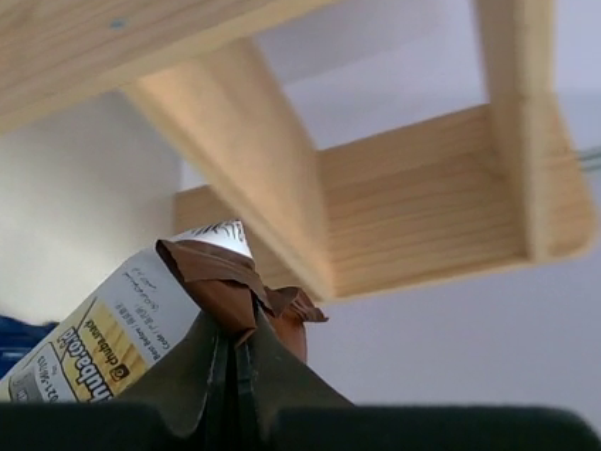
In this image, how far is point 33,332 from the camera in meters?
0.442

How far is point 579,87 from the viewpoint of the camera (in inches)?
35.12

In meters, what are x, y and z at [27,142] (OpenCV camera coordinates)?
(-0.263, -0.080, 0.508)

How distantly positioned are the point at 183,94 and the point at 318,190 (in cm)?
31.3

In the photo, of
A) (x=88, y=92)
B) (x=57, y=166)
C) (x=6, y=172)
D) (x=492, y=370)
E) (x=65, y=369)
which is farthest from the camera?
(x=492, y=370)

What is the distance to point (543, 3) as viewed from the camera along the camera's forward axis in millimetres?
288

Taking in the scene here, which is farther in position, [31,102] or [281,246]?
[281,246]

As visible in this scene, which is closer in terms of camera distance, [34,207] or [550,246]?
[34,207]

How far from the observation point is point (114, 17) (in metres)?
0.319

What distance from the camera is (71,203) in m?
0.549

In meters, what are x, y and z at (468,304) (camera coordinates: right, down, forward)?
(0.282, 0.134, 0.968)

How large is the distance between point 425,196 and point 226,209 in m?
0.254

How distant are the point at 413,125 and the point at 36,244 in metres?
0.444

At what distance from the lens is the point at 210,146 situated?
38.6cm

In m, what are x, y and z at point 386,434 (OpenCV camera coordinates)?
(0.005, 0.012, 0.033)

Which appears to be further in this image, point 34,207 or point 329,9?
point 329,9

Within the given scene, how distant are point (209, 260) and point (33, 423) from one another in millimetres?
100

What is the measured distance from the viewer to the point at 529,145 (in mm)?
394

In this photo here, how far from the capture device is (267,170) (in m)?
0.492

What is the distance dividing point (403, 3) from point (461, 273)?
354 mm

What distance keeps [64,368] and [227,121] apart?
1.040ft

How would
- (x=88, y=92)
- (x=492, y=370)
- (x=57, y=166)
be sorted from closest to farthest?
(x=88, y=92) < (x=57, y=166) < (x=492, y=370)

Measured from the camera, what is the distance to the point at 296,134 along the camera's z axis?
2.038 feet
